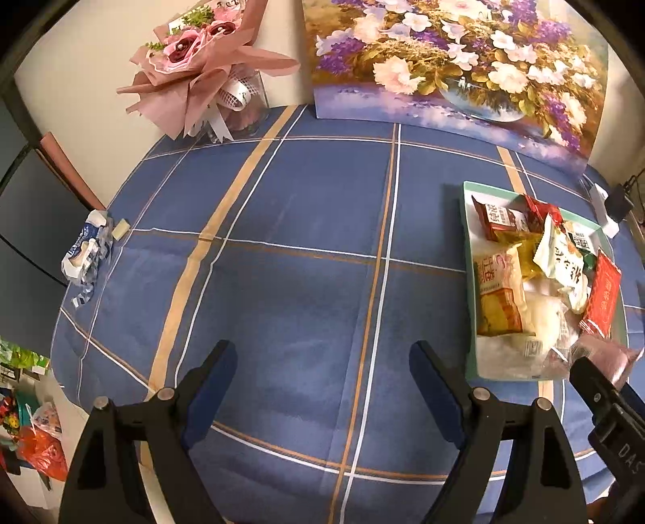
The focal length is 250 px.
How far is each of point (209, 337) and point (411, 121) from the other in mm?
469

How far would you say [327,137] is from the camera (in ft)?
1.25

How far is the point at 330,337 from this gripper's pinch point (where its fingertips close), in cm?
10.3

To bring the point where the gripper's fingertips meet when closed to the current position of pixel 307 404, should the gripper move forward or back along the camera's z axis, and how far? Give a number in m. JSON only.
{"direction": "forward", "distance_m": 0.073}

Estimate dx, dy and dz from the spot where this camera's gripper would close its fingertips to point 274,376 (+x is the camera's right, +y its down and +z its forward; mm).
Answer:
(-45, 61, 88)

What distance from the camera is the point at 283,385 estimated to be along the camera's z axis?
8.42 inches

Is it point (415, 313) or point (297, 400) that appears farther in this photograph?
point (415, 313)

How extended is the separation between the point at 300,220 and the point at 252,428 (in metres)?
0.24

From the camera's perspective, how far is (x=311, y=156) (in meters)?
0.36

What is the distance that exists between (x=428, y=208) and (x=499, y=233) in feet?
0.31

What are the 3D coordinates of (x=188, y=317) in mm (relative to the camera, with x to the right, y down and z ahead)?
(-159, 49, 260)

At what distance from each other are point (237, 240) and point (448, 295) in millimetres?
255

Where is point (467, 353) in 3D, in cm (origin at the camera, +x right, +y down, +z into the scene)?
(13.9, 7.4, 19.9)

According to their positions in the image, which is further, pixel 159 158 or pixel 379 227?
pixel 159 158

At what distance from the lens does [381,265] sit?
0.26 meters

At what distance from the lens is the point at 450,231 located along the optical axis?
10.37 inches

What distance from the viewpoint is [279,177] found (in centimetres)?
34.4

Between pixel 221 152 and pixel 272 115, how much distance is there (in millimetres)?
150

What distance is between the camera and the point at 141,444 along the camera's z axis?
0.19 meters

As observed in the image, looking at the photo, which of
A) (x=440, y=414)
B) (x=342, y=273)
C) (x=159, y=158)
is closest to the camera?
(x=440, y=414)

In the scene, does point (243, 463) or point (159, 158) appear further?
point (159, 158)

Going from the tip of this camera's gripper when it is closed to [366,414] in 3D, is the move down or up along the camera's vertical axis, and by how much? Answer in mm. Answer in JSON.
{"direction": "down", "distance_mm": 87}

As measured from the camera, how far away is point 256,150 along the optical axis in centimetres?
39.1

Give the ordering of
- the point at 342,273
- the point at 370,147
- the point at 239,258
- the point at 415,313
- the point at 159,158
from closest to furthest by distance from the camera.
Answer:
the point at 415,313, the point at 342,273, the point at 239,258, the point at 370,147, the point at 159,158

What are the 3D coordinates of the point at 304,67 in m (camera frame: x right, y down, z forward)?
(-0.036, -0.439, 0.383)

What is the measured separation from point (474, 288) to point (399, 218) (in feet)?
0.41

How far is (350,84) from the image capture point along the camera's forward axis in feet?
1.12
